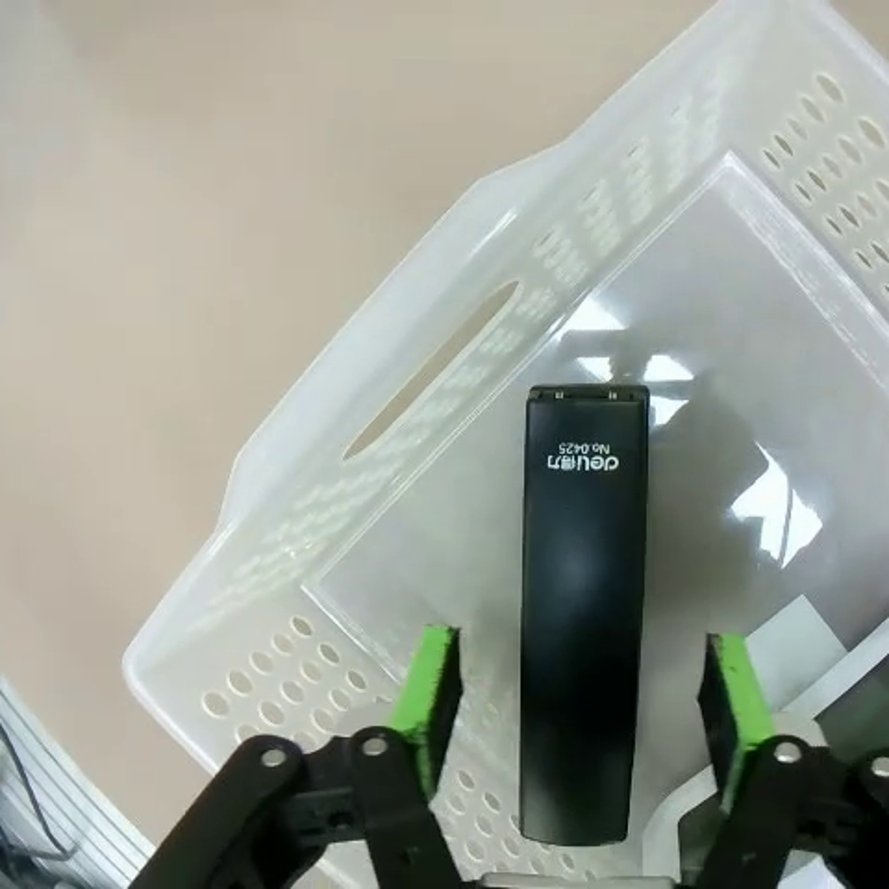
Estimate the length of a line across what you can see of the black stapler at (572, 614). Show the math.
True size ≈ 2.8 cm
Opposite edges: (520, 613), (641, 616)
Size in the image = sqrt((641 - 520)^2 + (616 - 613)^2) = 121 px
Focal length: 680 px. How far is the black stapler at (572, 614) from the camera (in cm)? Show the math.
Depth = focal length * true size / size in the image = 680 * 2.8 / 121 = 15.7 cm
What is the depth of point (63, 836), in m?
0.437
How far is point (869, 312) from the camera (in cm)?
16.2
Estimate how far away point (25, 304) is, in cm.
23.3
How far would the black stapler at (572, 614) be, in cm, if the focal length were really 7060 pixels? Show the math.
Depth = focal length * true size / size in the image = 7060 * 2.8 / 121 = 163.4 cm
